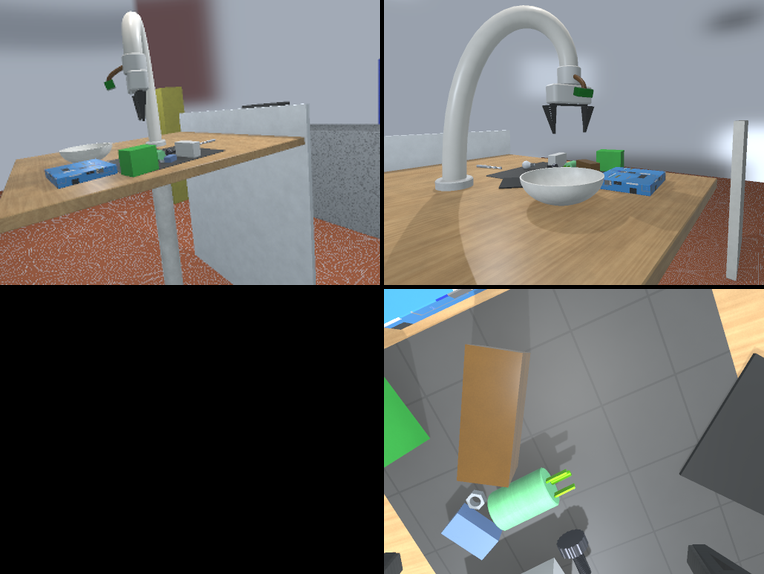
Question: Tell me the distance from the viewpoint to the plug located at 526,498.
Answer: 9 inches.

Question: Need depth of the bolt located at 575,548 from the camera.
Answer: 9 inches.

Question: Camera distance of the point at 678,531?
Answer: 10 inches.

